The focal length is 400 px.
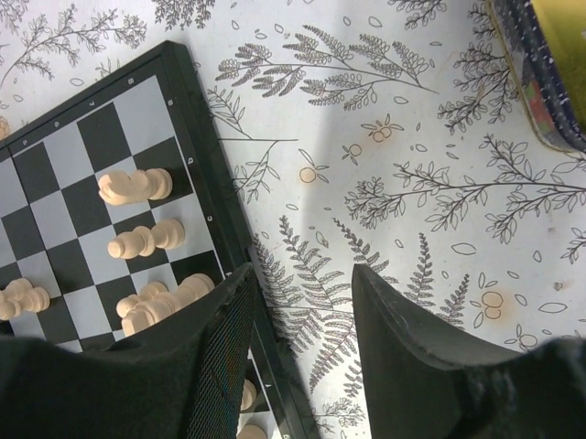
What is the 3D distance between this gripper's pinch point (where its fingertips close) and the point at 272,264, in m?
0.07

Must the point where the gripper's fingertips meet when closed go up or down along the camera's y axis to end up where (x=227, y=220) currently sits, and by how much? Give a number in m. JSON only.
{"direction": "up", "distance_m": 0.019}

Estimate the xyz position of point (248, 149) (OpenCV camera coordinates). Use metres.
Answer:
(-0.023, -0.037, 0.214)

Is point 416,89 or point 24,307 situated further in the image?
point 24,307

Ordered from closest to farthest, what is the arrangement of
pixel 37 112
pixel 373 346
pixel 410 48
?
1. pixel 373 346
2. pixel 410 48
3. pixel 37 112

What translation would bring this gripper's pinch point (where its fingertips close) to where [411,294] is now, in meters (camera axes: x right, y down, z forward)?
(0.054, 0.017, 0.043)

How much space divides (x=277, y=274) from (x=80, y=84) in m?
0.17

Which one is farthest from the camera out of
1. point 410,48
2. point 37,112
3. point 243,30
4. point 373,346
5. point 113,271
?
point 37,112

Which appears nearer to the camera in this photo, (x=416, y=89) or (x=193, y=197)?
(x=416, y=89)

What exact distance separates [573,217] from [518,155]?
34mm

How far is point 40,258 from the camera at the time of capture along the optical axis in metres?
0.27

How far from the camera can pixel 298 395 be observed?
8.82 inches

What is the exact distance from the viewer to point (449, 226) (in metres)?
0.18

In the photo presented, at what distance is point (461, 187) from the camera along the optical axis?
176mm

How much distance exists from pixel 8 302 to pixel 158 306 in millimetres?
140

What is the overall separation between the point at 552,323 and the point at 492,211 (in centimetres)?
5.6

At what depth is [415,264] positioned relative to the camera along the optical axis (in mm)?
189

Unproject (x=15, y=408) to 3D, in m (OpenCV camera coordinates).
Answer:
(-0.022, 0.015, 0.032)

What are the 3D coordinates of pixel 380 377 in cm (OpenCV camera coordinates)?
(2.0, 3.7, 9.0)

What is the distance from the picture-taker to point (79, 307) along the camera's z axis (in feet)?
0.86

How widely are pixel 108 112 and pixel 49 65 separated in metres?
0.07

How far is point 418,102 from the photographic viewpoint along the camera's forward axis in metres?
0.18

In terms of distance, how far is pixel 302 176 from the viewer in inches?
8.05

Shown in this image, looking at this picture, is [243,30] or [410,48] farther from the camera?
[243,30]

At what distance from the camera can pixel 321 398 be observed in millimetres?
222

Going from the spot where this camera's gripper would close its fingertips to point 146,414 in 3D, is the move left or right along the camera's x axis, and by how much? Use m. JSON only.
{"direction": "left", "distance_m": 0.025}

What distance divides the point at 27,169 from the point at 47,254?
0.185ft
